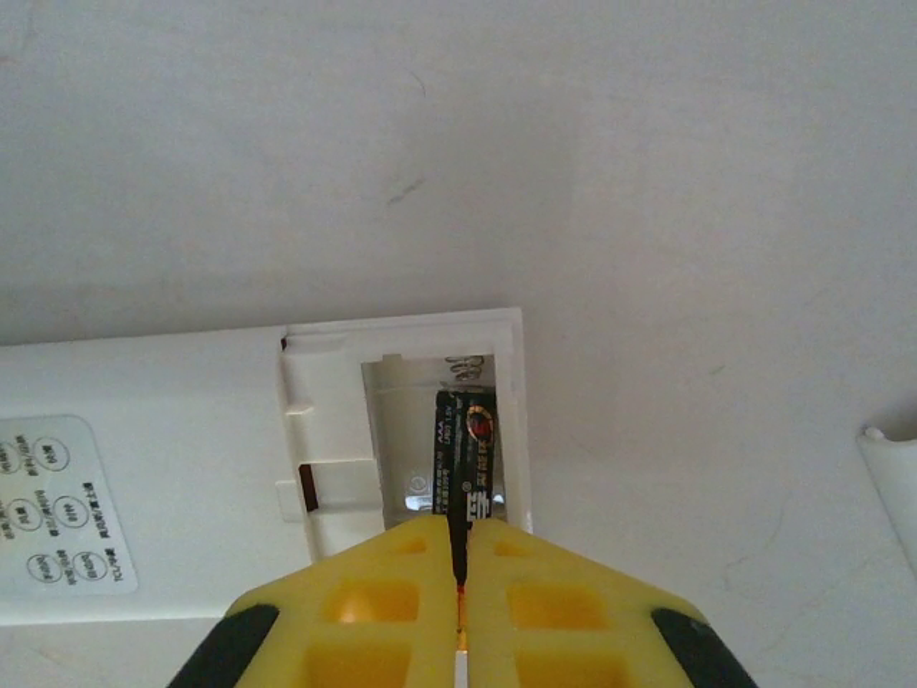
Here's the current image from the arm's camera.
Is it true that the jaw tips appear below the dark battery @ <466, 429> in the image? Yes.
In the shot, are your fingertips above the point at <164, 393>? No.
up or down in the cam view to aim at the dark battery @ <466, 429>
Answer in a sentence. Nudge it up.
